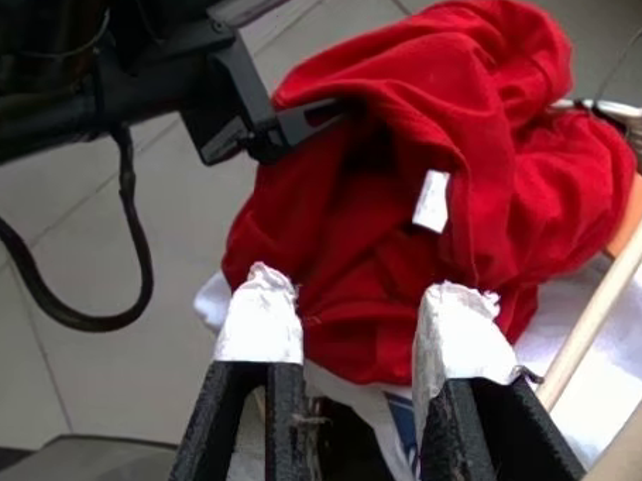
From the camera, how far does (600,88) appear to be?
3.110 ft

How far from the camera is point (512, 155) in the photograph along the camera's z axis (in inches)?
17.36

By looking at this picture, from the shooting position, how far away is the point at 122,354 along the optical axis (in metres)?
1.09

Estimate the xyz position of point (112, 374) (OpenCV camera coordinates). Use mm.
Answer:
(-252, 162, 1086)

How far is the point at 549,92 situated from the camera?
0.50 metres

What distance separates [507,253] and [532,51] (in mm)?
116

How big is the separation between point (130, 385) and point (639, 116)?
0.71 metres

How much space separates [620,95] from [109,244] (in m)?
0.64

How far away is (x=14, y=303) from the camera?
1.23 metres

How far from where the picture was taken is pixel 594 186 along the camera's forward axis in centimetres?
47.0

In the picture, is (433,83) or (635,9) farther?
(635,9)

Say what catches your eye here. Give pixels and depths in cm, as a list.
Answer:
- small white label [428, 201]: 42.2 cm

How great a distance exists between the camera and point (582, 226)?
468 mm

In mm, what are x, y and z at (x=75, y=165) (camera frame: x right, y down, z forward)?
(-345, -102, 1293)

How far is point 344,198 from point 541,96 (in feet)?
0.37

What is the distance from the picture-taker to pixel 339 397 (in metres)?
0.55
